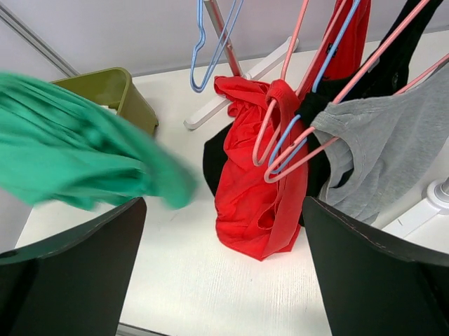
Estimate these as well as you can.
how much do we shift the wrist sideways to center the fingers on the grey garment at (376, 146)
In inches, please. 7.1 inches right
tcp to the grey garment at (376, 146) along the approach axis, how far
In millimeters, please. 148 millimeters
